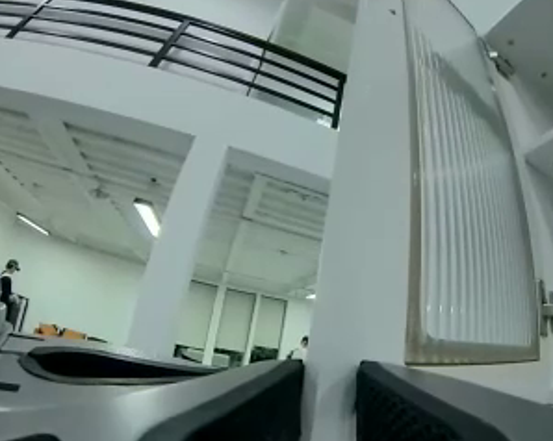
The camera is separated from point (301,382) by 10 cm.
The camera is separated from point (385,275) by 13 cm.
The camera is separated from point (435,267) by 15 cm.
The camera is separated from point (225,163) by 183 cm.
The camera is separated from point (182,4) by 263 cm.
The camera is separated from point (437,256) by 15 cm.
